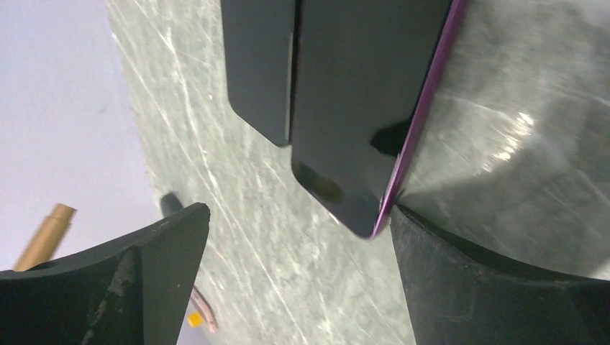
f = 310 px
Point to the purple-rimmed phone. (360, 93)
